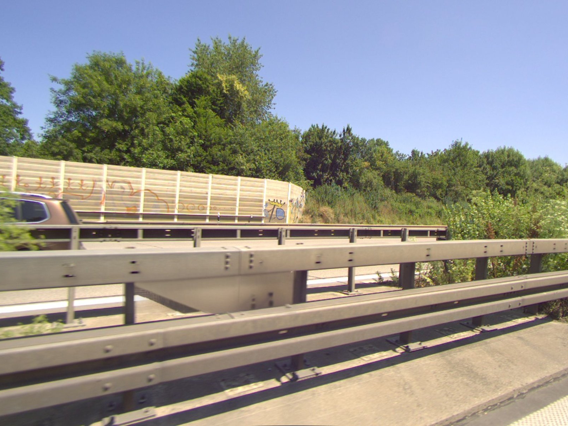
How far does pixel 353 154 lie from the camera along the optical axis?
3735cm

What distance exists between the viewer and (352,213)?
33.4m

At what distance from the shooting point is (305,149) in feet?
119

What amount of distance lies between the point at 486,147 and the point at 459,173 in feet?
35.8

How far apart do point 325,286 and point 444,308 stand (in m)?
2.97

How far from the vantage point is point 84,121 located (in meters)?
25.6

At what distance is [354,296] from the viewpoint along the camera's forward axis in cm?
310

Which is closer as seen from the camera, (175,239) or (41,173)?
(175,239)

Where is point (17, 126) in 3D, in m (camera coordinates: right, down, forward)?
(-30.92, -9.62, 41.97)

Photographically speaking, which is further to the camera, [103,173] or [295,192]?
[295,192]

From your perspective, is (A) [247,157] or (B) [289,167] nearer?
(A) [247,157]

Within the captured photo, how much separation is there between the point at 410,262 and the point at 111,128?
2599 cm

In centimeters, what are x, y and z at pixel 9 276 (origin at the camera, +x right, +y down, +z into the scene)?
(-139, 31, 183)

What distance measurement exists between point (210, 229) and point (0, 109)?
4441 cm

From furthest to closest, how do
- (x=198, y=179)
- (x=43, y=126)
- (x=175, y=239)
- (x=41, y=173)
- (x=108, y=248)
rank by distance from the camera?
1. (x=43, y=126)
2. (x=198, y=179)
3. (x=41, y=173)
4. (x=175, y=239)
5. (x=108, y=248)

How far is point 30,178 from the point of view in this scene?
1844 centimetres

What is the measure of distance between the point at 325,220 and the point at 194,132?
13.1 m

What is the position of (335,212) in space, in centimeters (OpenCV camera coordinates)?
(471, -3, 3182)

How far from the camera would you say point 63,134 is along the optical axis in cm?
2801

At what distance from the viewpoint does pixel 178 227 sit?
14.9 ft

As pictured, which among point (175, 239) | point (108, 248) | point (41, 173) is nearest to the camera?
point (108, 248)

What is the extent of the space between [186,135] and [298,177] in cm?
1197

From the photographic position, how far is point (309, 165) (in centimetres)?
3605
